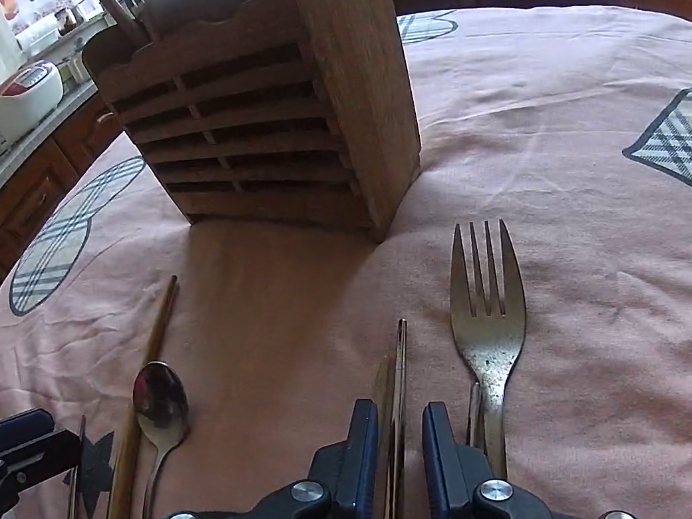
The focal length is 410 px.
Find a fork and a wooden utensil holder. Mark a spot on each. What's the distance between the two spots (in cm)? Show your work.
Fork: pixel (488, 323), depth ≈ 14.6 cm
Wooden utensil holder: pixel (281, 110), depth ≈ 14.2 cm
Difference in the image plane ≈ 11.3 cm
Depth difference = 14.6 - 14.2 = 0.4 cm
Distance = √(difference in the image plane² + depth difference²) = √(11.3² + 0.4²) = 11.3 cm
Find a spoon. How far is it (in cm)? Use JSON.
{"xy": [159, 398], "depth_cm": 14.3}
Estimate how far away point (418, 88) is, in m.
0.270
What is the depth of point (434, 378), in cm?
13.9
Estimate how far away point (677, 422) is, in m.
0.106
